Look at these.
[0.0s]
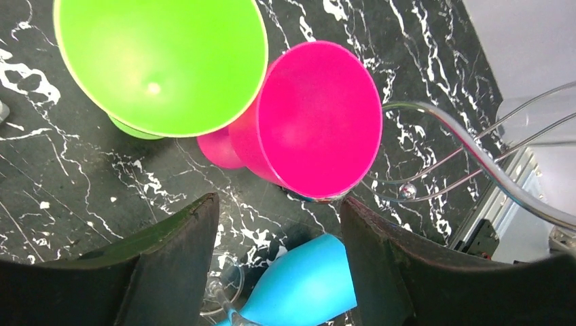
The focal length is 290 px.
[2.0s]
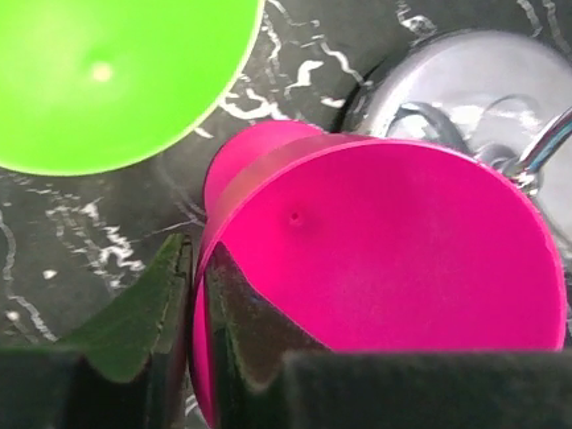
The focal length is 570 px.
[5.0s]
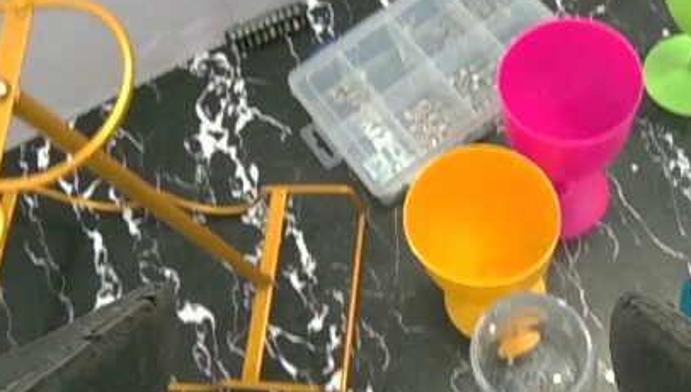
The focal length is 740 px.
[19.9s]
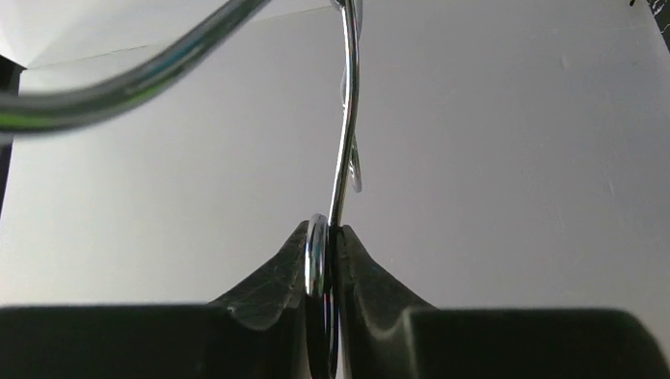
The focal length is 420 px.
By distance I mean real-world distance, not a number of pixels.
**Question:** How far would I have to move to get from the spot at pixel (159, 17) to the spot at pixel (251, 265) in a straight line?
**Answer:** 0.398 metres

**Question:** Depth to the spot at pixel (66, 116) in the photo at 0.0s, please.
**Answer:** 0.239 metres

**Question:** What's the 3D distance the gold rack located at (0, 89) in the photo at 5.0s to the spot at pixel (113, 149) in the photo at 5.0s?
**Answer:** 0.410 metres

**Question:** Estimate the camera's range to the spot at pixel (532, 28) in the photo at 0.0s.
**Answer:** 0.441 metres

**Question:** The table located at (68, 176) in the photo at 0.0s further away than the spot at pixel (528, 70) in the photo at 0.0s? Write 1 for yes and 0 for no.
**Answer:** 0

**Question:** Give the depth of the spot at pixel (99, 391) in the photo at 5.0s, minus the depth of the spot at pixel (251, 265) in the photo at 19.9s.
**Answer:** -0.421 metres

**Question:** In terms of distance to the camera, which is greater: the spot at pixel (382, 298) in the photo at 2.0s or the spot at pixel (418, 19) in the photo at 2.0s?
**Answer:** The spot at pixel (418, 19) in the photo at 2.0s

